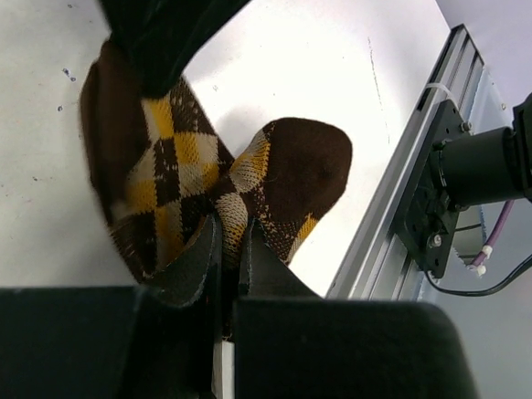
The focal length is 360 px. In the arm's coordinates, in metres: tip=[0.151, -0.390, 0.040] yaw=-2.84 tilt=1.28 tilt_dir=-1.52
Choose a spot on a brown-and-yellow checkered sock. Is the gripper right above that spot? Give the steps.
Brown-and-yellow checkered sock: pixel (167, 175)
Spot straight below the gripper: (197, 233)
Offset right in the image ≈ -0.027 m
Offset up in the image ≈ 0.019 m
Image right, in the arm's axes = (cos(yaw), sin(yaw)) = (cos(-2.84), sin(-2.84)) = (-0.955, -0.297)
Image up, in the arm's axes = (-sin(yaw), cos(yaw)) = (0.297, -0.955)
Move = offset right × image right + offset up × image up = -0.027 × (-0.955, -0.297) + 0.019 × (0.297, -0.955) = (0.031, -0.010) m
Target = tip + move = (0.151, -0.390) + (0.031, -0.010) = (0.182, -0.400) m
Length of the move = √(0.031² + (-0.010)²) = 0.033 m
Lined up (within 0.02 m)? 0.033 ≥ 0.02, so no
